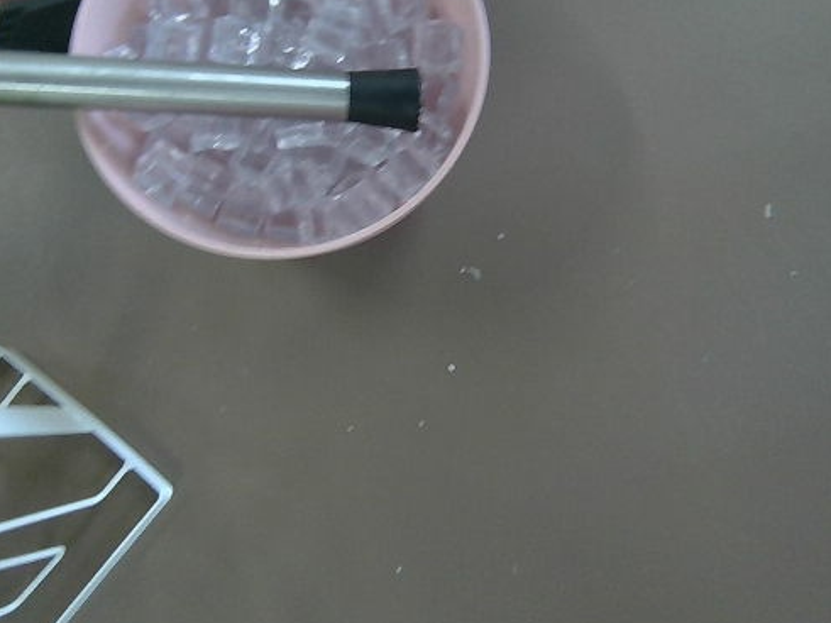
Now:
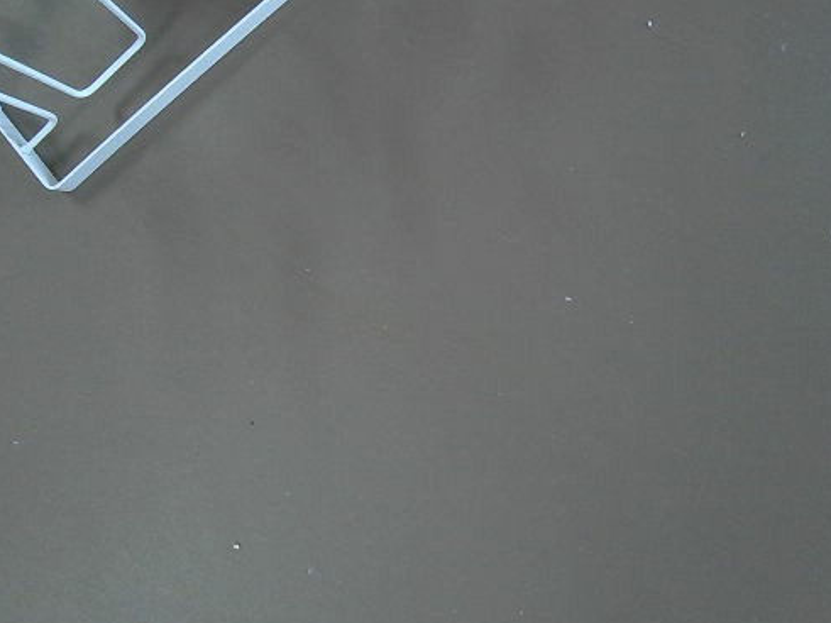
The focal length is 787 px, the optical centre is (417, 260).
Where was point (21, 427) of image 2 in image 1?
out of view
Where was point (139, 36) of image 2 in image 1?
out of view
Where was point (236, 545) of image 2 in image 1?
out of view
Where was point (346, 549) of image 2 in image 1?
out of view
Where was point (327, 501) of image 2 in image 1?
out of view
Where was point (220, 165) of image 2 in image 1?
out of view
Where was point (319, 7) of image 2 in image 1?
[109, 611]
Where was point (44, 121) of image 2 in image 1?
out of view
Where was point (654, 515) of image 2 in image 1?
out of view
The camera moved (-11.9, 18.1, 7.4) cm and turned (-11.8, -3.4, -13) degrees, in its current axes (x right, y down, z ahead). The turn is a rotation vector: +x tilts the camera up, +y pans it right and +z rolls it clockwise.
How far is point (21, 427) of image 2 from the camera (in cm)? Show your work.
In image 1: out of view, so can't triangulate
Depth by eye ≈ 40.1 cm
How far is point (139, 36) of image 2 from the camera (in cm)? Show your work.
In image 1: out of view, so can't triangulate
Depth by eye ≈ 38.5 cm
